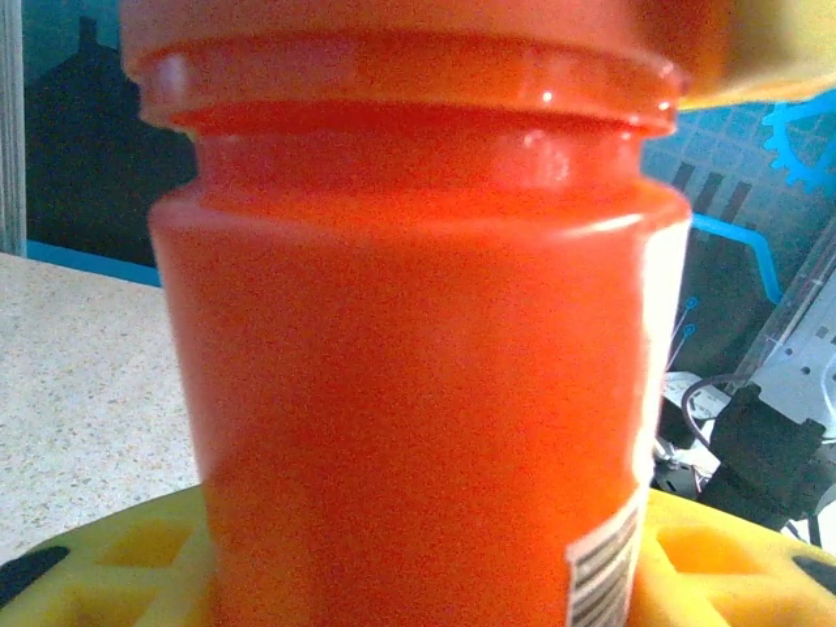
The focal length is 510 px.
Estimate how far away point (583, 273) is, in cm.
4.6
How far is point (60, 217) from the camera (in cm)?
60.7
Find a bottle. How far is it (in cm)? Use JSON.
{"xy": [418, 366], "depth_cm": 4.6}
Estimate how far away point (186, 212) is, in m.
0.050
